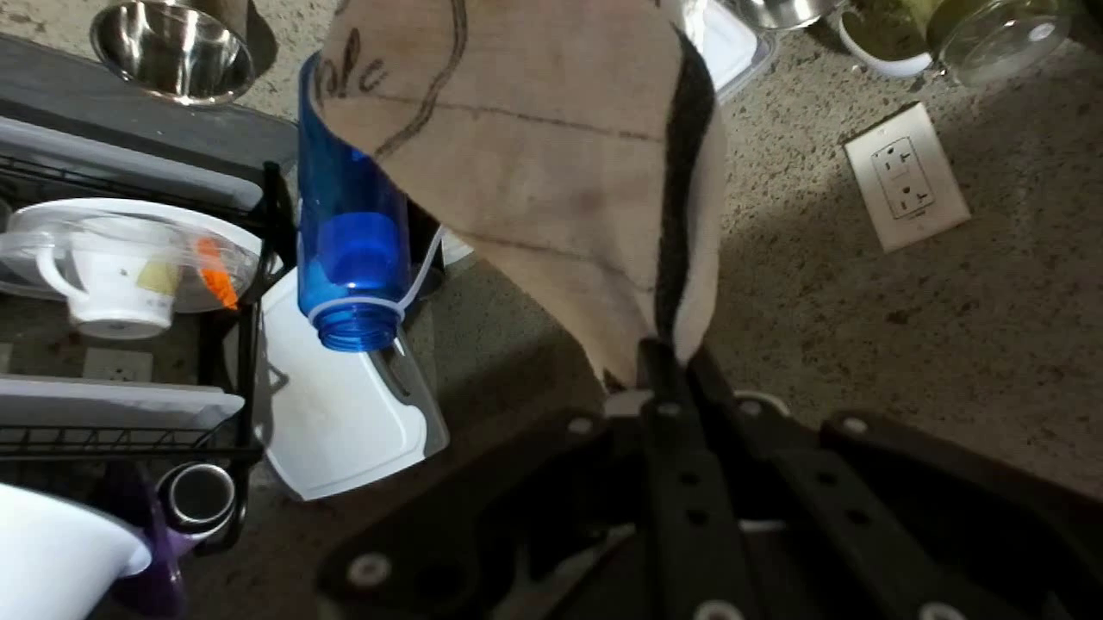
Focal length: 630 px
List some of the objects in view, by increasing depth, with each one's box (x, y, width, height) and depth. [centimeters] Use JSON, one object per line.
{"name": "glass jar", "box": [901, 0, 174, 86], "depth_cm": 44.1}
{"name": "stainless steel bowl", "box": [90, 0, 166, 105], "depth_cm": 48.4}
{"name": "white bowl", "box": [0, 484, 152, 136], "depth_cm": 48.6}
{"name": "white plate", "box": [0, 375, 245, 55], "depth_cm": 50.9}
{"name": "blue plastic bottle", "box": [297, 54, 113, 297], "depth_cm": 52.2}
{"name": "white electrical outlet", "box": [845, 103, 125, 149], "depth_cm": 52.6}
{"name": "black dish rack", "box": [0, 155, 296, 400], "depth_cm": 53.1}
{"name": "white plate", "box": [8, 198, 254, 58], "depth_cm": 57.5}
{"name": "clear plastic container", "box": [0, 198, 259, 115], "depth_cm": 58.0}
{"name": "white mug", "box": [36, 216, 146, 124], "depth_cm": 60.4}
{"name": "clear plastic container", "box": [695, 0, 81, 105], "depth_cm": 63.6}
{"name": "white electrical outlet", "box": [82, 348, 71, 34], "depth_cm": 75.9}

